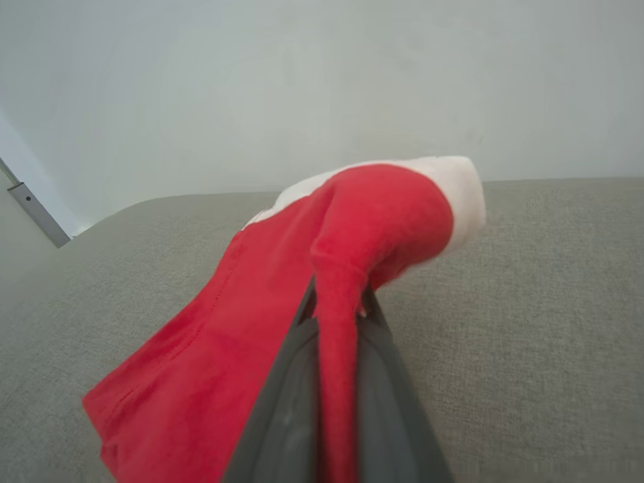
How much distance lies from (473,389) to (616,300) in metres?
0.10

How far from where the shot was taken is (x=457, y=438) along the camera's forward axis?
5.23 inches

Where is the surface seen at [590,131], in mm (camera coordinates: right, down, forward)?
(330, -137, 381)

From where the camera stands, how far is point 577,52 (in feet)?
1.14

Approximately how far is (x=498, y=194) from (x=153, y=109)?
62.8cm

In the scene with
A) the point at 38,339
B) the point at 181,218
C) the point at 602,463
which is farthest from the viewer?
the point at 181,218

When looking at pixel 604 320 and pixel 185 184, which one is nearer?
pixel 604 320

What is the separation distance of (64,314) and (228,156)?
405 millimetres

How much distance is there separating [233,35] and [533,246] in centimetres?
51.0

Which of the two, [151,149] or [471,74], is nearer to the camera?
[471,74]

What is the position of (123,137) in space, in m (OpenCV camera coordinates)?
(-0.406, -0.211, 0.718)

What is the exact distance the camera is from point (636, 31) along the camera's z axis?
315 millimetres

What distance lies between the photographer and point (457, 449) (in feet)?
0.42

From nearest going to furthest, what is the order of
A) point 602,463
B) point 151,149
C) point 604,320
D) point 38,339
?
point 602,463, point 604,320, point 38,339, point 151,149

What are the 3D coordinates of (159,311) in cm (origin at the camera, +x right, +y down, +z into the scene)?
(-12.8, 5.6, 26.7)

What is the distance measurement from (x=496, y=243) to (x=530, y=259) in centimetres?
2.8

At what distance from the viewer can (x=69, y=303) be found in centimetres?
31.9

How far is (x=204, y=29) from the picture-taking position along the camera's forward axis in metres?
0.53

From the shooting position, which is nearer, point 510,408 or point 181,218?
point 510,408

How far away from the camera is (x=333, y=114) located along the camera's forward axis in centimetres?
51.5

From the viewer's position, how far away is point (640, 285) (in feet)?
0.53

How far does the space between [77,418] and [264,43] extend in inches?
19.67

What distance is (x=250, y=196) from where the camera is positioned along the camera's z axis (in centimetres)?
43.0
